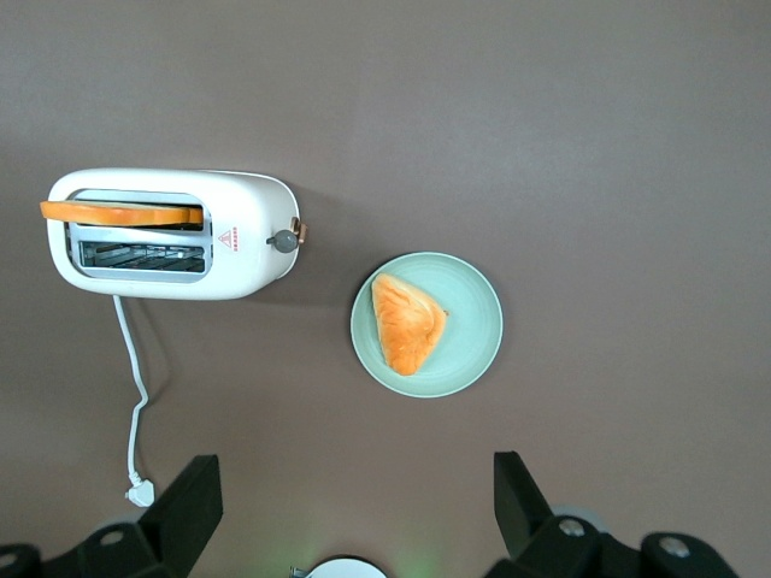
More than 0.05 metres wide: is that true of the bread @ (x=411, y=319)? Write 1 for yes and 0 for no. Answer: 1
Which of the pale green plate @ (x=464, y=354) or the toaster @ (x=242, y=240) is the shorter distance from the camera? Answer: The toaster.
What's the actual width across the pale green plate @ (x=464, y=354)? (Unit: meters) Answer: Approx. 0.202 metres.
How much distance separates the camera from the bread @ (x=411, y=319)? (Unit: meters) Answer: Approx. 0.587 metres.
